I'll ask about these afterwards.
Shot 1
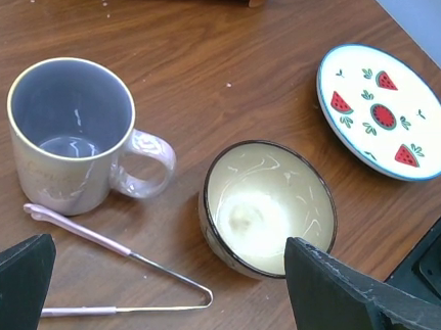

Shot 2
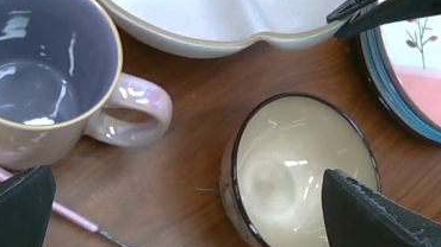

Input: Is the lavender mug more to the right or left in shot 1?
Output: left
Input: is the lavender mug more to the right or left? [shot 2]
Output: left
